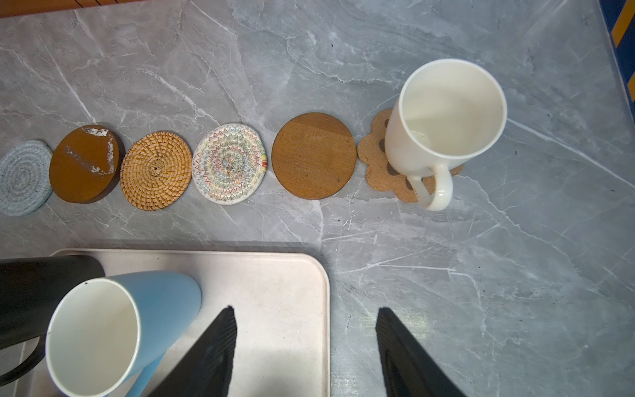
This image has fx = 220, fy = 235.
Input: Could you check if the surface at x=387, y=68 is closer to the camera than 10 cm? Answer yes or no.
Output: No
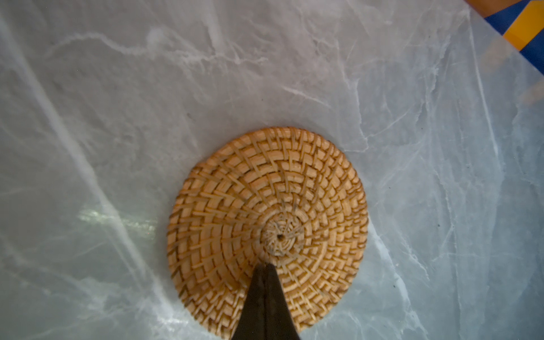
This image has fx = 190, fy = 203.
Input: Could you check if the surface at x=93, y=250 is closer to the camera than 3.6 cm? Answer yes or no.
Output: No
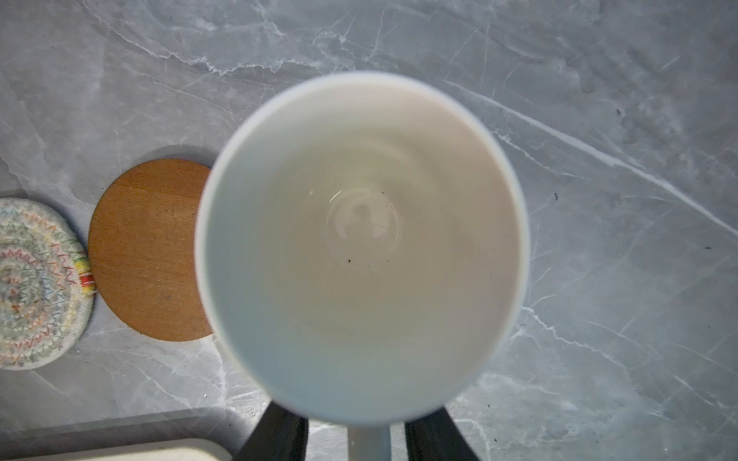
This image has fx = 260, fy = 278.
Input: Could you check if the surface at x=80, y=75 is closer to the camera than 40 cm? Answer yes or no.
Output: Yes
